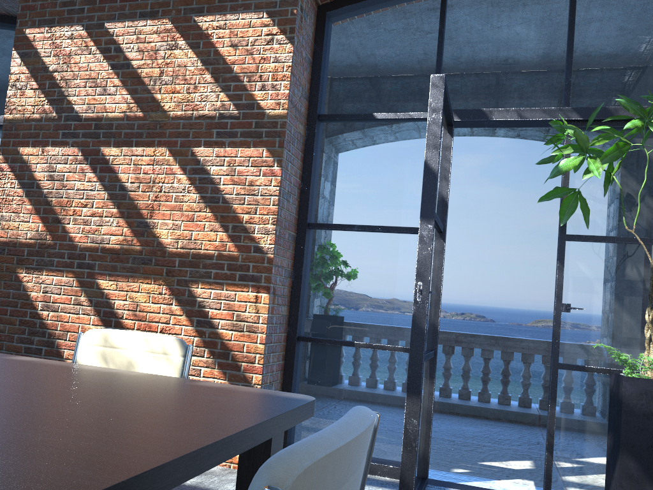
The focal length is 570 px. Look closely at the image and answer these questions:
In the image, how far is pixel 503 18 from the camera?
12.9ft

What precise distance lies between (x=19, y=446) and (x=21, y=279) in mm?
3810

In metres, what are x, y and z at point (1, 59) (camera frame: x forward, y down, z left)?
(5.22, -1.92, 3.00)

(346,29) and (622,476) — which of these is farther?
(346,29)

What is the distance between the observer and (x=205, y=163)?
13.0 feet

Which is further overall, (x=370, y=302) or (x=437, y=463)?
(x=437, y=463)

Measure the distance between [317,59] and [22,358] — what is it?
3.06 meters

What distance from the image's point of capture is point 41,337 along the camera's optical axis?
4215 mm

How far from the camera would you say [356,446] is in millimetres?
823

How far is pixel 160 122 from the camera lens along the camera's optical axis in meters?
4.10

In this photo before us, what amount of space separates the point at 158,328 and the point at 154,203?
90 cm

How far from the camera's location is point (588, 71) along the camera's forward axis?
12.3 feet

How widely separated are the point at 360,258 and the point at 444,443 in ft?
6.69

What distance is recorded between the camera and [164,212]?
4.02 m

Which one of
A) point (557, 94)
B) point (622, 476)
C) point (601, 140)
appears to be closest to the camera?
point (622, 476)

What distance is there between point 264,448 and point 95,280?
9.63 ft

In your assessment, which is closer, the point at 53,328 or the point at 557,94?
the point at 557,94

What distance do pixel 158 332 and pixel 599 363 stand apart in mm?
2925

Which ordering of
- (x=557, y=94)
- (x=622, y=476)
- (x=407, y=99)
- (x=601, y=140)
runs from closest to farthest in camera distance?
(x=622, y=476) < (x=601, y=140) < (x=557, y=94) < (x=407, y=99)

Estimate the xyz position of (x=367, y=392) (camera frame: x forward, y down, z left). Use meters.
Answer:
(3.97, 0.88, -0.29)

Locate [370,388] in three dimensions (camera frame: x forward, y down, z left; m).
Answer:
(3.96, 0.85, -0.31)

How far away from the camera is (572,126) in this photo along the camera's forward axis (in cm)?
350

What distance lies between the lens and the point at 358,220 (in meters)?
4.10
